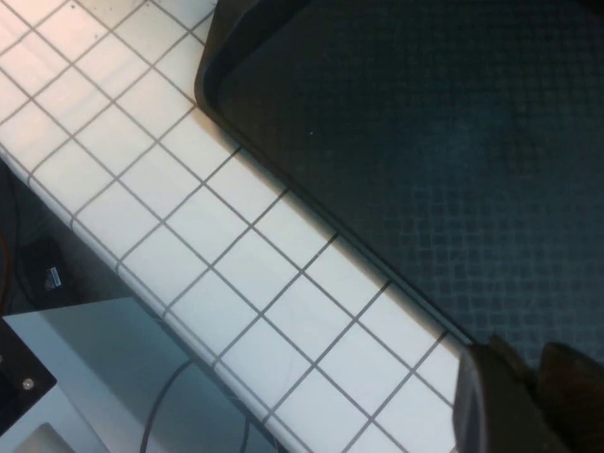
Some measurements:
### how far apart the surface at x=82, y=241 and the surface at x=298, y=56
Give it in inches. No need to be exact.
I'd say 9 inches.

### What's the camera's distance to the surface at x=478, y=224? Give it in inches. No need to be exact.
I'd say 15 inches.

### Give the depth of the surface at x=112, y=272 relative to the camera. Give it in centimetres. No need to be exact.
It's about 41 centimetres away.

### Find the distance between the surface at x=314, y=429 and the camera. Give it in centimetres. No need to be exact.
About 36 centimetres.

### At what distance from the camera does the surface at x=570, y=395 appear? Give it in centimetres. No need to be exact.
Roughly 11 centimetres from the viewpoint.

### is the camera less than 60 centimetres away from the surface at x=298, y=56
Yes.

